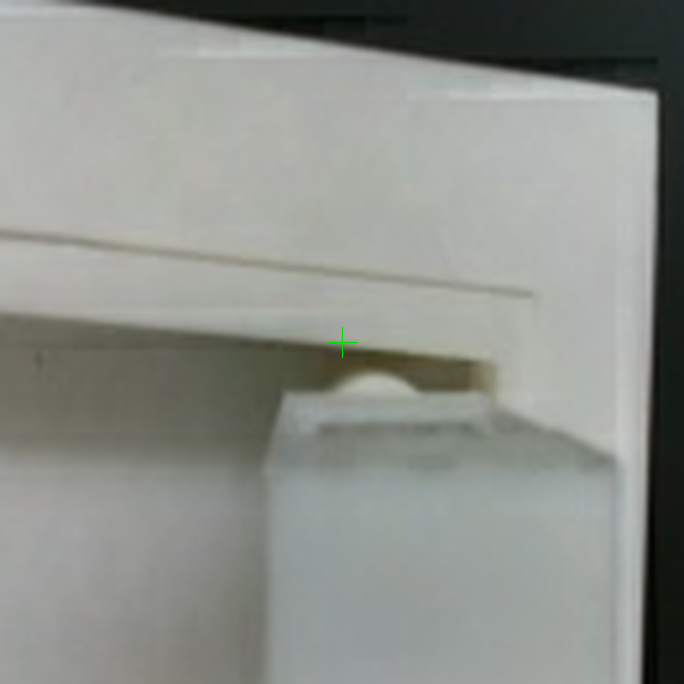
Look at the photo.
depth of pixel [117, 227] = 13.0 centimeters
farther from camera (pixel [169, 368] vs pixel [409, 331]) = pixel [169, 368]
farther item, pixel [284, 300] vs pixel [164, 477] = pixel [164, 477]
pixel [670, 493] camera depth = 16.2 centimeters
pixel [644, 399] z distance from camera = 13.1 centimeters
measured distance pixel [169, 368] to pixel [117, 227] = 3.0 centimeters
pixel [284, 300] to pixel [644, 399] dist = 5.9 centimeters
